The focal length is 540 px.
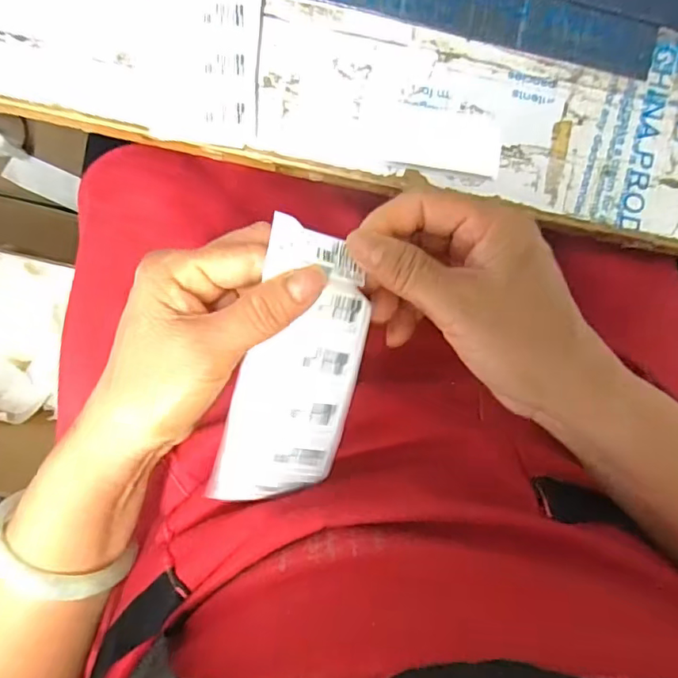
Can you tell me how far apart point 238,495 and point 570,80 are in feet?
0.99

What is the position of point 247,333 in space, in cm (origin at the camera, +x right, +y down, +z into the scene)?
(-3.8, -0.2, 22.4)

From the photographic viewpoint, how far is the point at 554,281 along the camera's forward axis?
226 millimetres

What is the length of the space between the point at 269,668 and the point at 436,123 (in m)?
0.29

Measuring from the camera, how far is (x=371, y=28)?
1.005ft

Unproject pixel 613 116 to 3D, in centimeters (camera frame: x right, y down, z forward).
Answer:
(16.2, -13.1, 31.7)

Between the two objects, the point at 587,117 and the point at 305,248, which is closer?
the point at 305,248

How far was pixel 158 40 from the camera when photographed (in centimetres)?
29.4

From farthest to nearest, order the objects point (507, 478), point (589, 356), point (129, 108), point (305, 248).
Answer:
point (129, 108)
point (507, 478)
point (305, 248)
point (589, 356)

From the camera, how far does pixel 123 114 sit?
29.6 centimetres

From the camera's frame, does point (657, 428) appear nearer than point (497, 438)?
Yes

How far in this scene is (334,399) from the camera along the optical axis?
25.4 cm

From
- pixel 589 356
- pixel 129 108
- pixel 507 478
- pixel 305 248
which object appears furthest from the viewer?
pixel 129 108

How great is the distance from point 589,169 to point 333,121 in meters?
0.15

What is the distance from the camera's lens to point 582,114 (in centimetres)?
31.6

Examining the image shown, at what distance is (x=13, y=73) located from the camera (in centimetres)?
29.7

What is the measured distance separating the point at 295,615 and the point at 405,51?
30.1 centimetres

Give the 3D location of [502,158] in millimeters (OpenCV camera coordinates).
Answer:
(96, -106, 313)

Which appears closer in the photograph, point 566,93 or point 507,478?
point 507,478

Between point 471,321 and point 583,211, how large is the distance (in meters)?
0.14

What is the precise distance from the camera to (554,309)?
221 millimetres

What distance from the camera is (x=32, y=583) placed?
240mm

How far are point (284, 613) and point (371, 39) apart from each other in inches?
11.96
